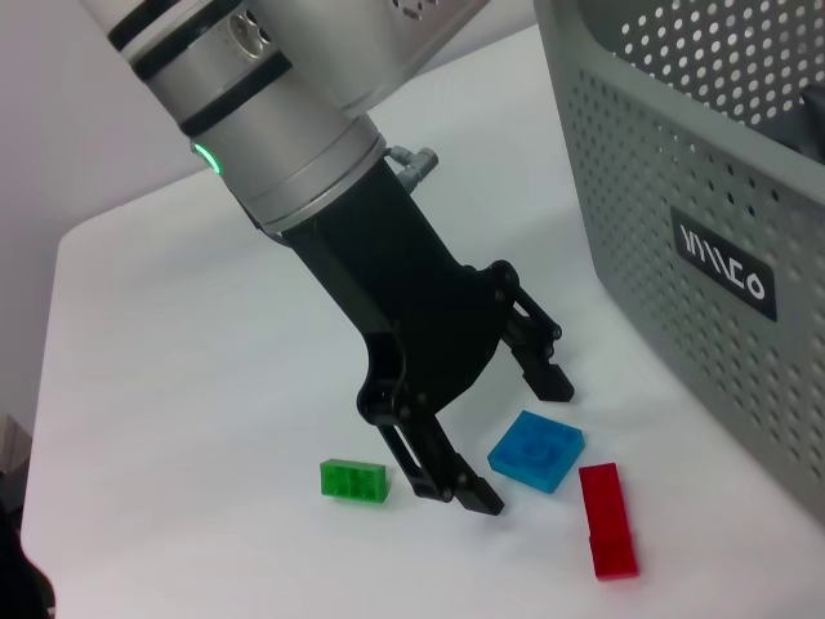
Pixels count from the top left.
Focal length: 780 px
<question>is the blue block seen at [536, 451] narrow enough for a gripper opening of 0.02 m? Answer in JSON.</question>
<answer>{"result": false}</answer>
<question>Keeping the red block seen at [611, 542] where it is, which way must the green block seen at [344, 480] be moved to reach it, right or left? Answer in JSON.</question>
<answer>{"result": "right"}</answer>
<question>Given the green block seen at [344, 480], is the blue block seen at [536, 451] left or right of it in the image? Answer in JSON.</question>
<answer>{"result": "right"}</answer>
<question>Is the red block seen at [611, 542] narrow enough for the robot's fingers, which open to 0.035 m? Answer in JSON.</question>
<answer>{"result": true}</answer>
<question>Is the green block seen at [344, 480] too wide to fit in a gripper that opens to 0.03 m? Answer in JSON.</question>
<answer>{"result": false}</answer>
